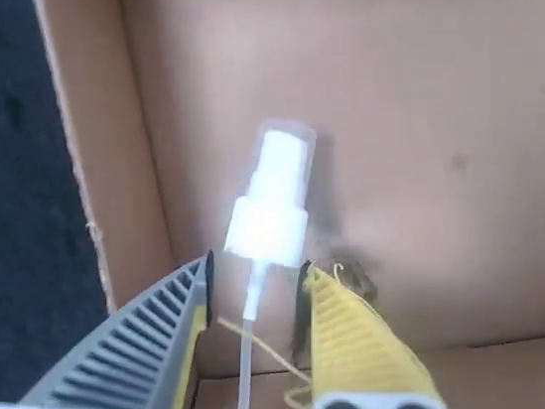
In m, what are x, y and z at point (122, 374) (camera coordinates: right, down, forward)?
(-0.028, 0.032, 0.085)

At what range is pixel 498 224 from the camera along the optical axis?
0.149 m

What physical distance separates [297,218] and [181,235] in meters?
0.043

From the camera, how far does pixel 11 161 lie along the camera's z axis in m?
0.145

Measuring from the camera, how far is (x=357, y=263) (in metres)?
0.153

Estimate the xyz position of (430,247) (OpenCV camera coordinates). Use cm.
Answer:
(5.2, 1.4, 15.1)

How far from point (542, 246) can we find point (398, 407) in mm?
100

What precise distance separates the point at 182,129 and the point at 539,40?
110mm

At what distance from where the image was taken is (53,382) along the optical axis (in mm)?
80

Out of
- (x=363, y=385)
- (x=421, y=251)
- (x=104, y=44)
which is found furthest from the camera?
(x=421, y=251)

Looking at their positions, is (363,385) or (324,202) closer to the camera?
(363,385)

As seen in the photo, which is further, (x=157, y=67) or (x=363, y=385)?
(x=157, y=67)

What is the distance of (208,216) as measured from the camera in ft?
0.492

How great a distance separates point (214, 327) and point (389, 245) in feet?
0.220

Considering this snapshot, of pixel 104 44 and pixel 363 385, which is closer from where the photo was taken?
pixel 363 385

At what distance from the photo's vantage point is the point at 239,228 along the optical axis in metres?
0.134

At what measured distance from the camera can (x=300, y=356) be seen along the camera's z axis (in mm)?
163

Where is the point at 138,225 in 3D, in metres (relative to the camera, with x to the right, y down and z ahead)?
(-0.039, 0.006, 0.129)

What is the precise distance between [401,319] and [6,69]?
15.2 cm

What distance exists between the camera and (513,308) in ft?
0.512

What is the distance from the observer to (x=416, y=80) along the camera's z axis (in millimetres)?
138

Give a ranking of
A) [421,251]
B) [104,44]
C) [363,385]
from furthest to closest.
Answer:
1. [421,251]
2. [104,44]
3. [363,385]

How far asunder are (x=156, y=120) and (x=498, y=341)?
138 mm
